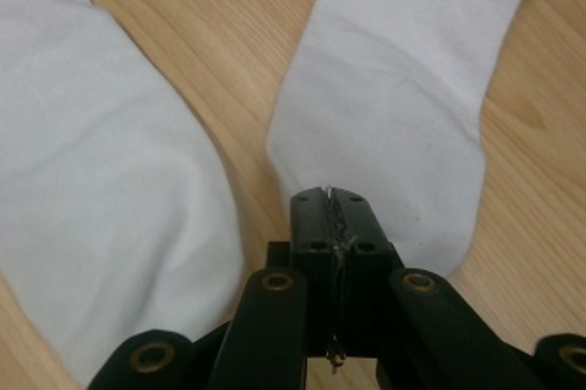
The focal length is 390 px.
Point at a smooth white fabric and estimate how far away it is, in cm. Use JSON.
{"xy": [375, 129], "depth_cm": 14.7}
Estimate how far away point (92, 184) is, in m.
0.14
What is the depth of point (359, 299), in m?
0.08
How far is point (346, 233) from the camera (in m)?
0.09
